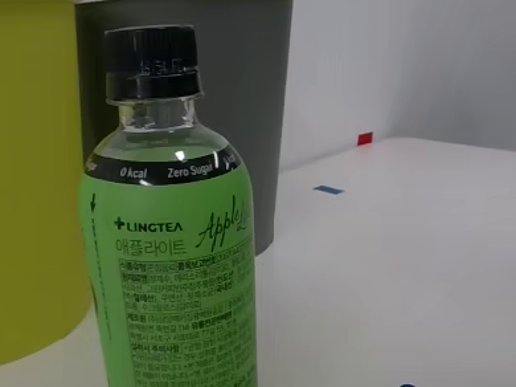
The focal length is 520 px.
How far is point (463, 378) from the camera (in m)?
0.314
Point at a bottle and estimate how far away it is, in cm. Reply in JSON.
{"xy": [167, 223], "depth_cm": 16.3}
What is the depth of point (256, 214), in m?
0.474
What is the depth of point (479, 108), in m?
1.073
